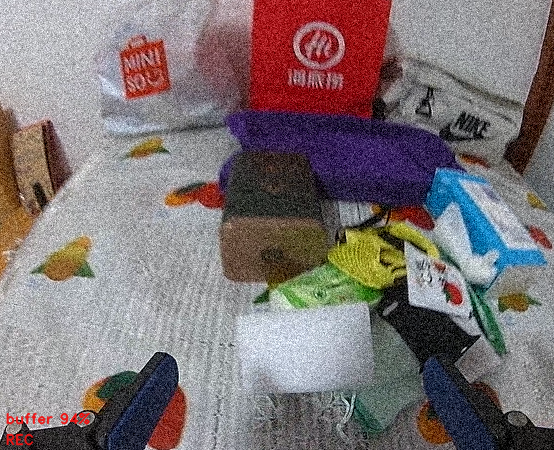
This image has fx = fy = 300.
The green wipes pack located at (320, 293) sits 0.206 m from the camera.
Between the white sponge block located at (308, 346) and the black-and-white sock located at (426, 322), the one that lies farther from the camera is the black-and-white sock.
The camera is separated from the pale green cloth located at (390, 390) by 0.168 m.
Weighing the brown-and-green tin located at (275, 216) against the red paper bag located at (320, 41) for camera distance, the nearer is the brown-and-green tin.
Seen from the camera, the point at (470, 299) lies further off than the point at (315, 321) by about 0.053 m.
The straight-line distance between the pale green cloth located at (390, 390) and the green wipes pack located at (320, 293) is 0.086 m.
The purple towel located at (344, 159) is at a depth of 0.427 m.
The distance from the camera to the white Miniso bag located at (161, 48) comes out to 0.364 m.
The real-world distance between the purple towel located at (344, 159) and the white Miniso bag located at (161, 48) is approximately 0.328 m.
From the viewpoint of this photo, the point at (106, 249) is 0.272 m away.
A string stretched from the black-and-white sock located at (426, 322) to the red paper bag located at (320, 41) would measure 0.459 m.
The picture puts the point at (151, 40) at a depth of 0.354 m.
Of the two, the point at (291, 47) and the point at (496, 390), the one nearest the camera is the point at (496, 390).
